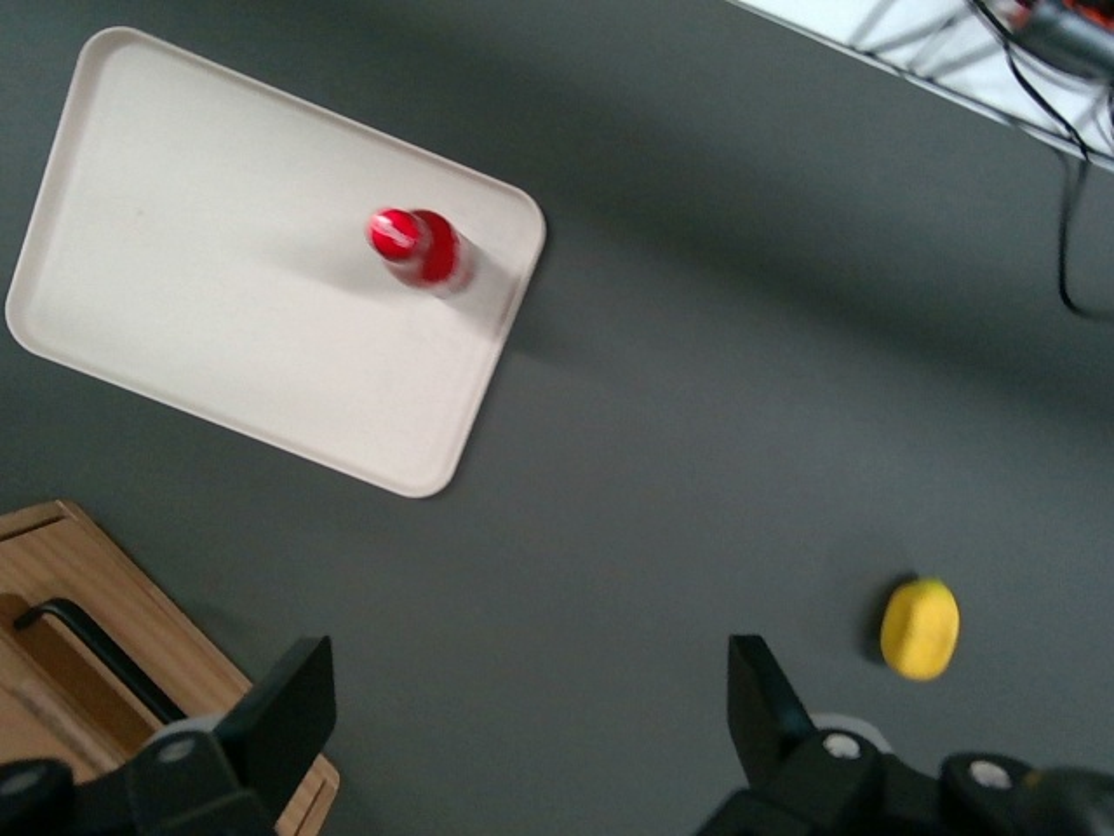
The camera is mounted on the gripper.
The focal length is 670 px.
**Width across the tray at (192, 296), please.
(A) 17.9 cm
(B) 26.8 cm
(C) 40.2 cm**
(B)

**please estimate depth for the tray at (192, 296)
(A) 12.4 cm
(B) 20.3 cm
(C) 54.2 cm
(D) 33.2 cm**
(C)

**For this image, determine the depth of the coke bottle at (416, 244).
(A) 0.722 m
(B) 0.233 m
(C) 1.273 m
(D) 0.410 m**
(D)

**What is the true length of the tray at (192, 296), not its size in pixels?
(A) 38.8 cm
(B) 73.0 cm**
(A)

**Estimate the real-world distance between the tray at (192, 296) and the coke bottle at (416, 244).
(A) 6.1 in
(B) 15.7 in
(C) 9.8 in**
(C)

